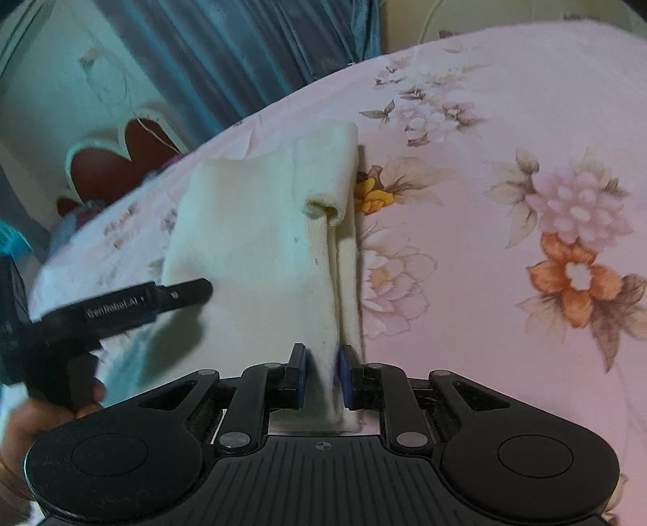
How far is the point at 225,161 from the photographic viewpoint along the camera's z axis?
1.000 feet

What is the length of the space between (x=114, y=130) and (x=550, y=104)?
7.075 ft

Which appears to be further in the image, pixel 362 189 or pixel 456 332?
pixel 362 189

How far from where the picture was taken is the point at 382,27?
1085 millimetres

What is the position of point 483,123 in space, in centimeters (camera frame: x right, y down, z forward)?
(15.9, -15.6, 24.1)

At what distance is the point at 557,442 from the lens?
0.04m

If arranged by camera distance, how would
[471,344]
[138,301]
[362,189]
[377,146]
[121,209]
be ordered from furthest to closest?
[121,209] → [377,146] → [362,189] → [138,301] → [471,344]

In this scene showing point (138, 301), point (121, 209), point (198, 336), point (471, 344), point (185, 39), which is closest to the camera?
point (471, 344)

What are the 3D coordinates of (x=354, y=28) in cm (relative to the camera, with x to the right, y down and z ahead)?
(15.0, -125.2, 110.8)

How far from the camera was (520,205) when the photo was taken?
0.17 m

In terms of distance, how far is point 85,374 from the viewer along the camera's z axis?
0.469 feet

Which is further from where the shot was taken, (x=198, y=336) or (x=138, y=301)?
(x=198, y=336)

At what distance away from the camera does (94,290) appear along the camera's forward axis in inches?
17.16

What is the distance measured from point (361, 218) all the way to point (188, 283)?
0.461 feet

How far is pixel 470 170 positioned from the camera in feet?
0.71

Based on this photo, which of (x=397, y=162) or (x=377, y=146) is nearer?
(x=397, y=162)

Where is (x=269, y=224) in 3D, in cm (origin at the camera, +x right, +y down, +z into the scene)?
(-3.8, -3.9, 20.8)

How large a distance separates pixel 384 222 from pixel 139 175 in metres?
2.05

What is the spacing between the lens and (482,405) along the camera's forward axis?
7.2cm

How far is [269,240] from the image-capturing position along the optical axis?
7.94 inches

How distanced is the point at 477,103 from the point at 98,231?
808mm

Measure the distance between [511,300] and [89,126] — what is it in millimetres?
2317

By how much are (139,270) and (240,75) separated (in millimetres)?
1415
